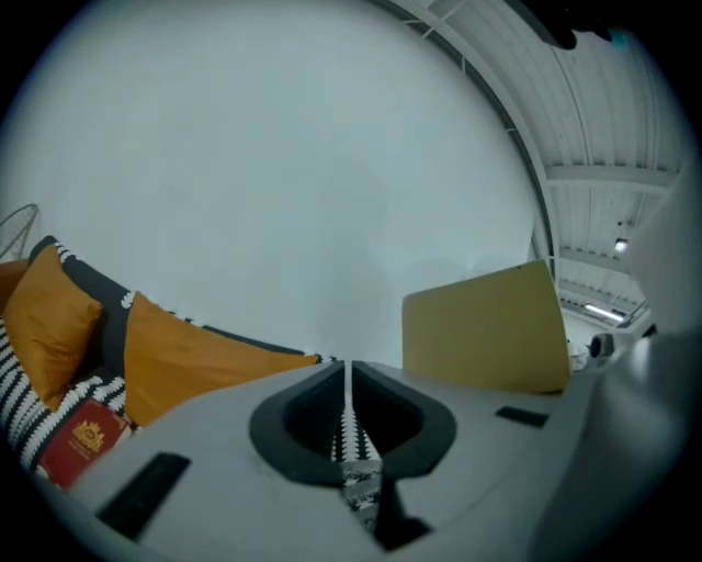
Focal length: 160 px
Quick one: the surface at (406, 132) or the surface at (296, 194), which is farther out from the camera? the surface at (406, 132)
I want to know how far the surface at (344, 276) is from the camera. Use m. 0.563 m
Tell me how far into the scene the surface at (212, 283) sits, measured from the camera. Use m. 0.410 m
The surface at (304, 334): more than 0.3 m from the lens or not? yes
Please determine how far apart the surface at (344, 276) and the surface at (304, 334) are. Use m. 0.248 m
